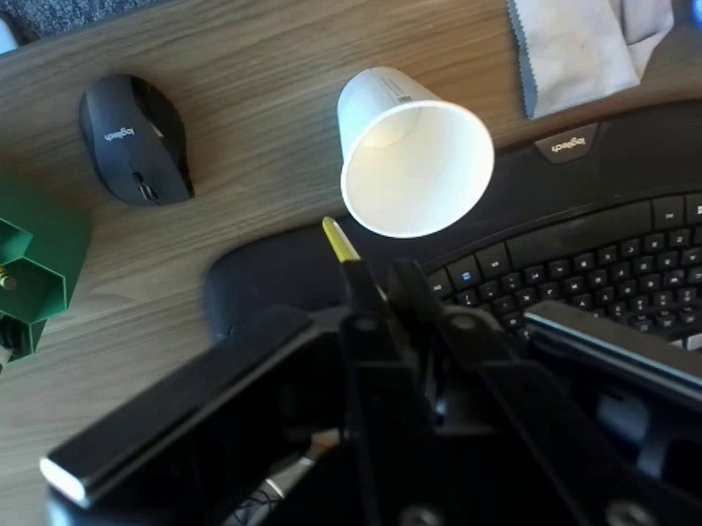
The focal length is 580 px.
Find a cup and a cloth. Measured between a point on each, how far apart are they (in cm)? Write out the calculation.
Cup: at (415, 141), depth ≈ 40.6 cm
Cloth: at (591, 18), depth ≈ 38.5 cm
Gap in the image plane ≈ 13.6 cm
Depth gap = 40.6 − 38.5 = 2.1 cm
Total distance = √(gap in the image plane² + depth gap²) = √(13.6² + 2.1²) = 13.8 cm
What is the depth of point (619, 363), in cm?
11.0
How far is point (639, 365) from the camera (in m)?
0.11
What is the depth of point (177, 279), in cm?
49.3
